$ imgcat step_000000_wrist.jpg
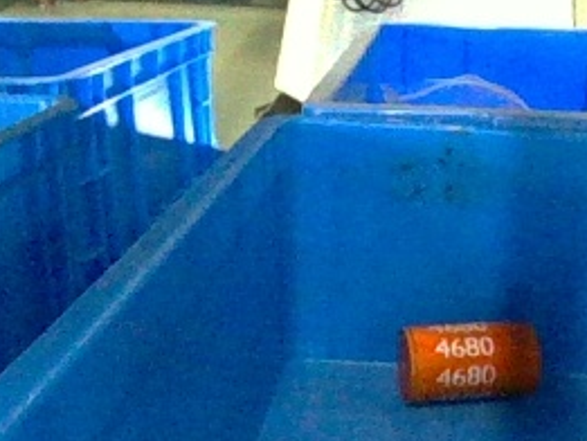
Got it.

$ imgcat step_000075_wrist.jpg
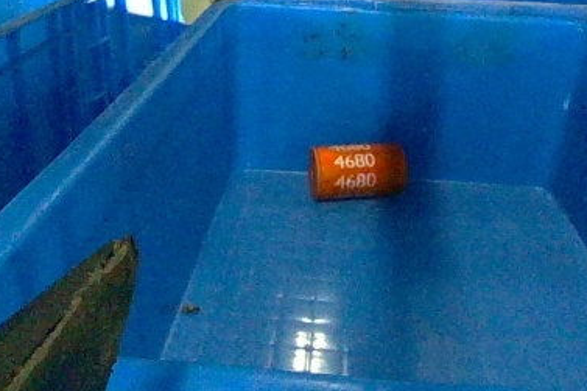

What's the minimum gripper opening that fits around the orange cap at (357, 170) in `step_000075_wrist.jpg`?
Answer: 43 millimetres
